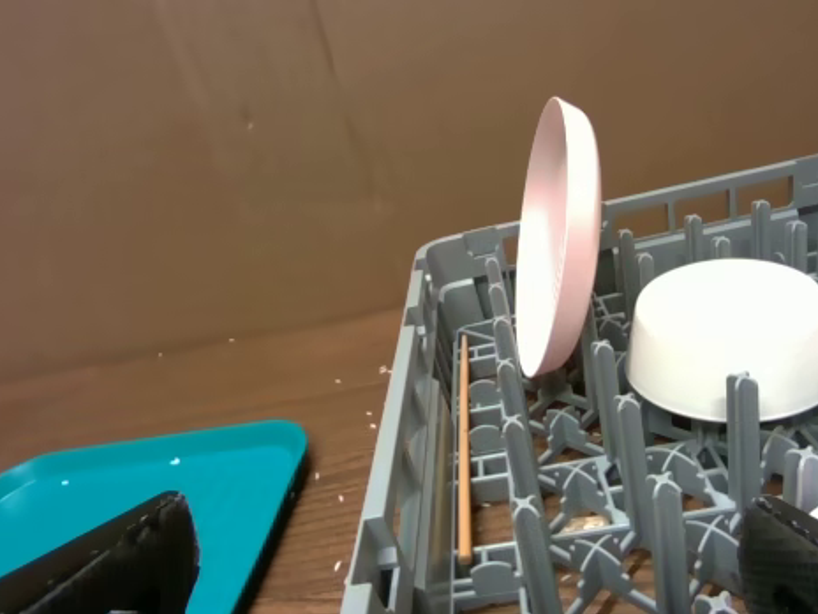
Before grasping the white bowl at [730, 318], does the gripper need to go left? nope
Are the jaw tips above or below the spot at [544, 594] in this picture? above
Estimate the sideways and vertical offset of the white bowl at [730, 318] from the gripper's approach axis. 13.5 cm to the right and 5.1 cm down
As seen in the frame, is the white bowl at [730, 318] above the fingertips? yep
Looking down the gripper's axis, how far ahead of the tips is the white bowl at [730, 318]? approximately 19.5 cm
